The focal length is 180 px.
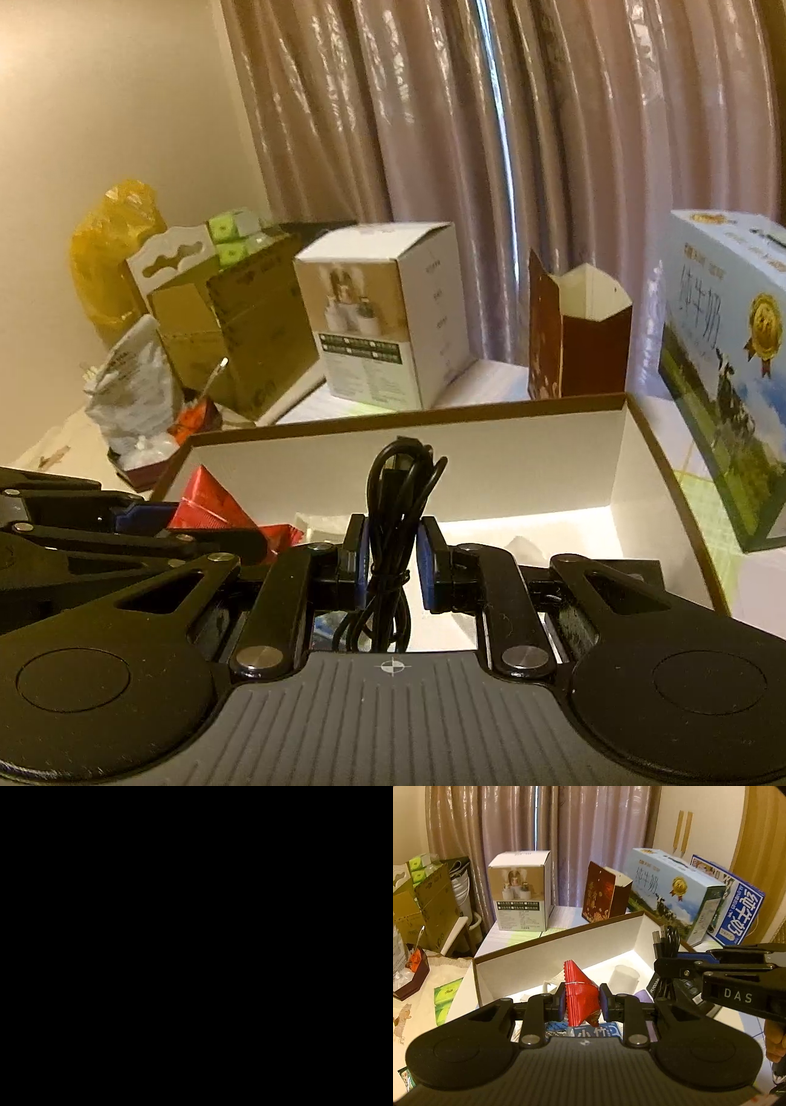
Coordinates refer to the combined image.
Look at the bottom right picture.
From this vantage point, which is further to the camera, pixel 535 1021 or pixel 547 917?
pixel 547 917

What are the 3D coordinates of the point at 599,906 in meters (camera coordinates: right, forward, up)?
(0.037, 0.452, 0.090)

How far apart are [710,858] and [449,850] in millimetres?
1825

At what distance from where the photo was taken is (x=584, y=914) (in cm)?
52.4

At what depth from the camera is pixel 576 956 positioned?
1.142 ft

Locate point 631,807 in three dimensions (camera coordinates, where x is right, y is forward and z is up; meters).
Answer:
(0.330, 0.998, 0.934)

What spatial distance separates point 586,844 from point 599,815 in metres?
0.23

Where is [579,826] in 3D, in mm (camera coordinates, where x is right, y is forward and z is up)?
(-37, 1086, 793)

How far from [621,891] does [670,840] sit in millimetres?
762

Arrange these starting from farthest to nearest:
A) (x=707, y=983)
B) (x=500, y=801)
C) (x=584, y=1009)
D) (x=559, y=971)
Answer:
(x=500, y=801) > (x=559, y=971) > (x=584, y=1009) > (x=707, y=983)

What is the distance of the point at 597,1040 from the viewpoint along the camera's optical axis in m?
0.06

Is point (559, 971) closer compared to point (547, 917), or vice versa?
point (559, 971)

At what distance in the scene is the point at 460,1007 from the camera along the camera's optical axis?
284 mm

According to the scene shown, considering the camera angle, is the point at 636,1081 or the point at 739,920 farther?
the point at 739,920

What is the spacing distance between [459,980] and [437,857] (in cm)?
90.6

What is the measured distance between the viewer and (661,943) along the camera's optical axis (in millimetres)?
170

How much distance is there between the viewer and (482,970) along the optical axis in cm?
25.2

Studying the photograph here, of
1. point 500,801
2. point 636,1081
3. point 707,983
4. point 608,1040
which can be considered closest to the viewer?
point 636,1081

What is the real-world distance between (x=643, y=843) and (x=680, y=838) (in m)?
0.45

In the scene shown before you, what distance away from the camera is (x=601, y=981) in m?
0.37

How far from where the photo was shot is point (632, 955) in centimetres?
43.4

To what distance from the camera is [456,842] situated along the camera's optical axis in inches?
42.10

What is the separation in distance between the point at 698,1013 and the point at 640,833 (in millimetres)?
1351
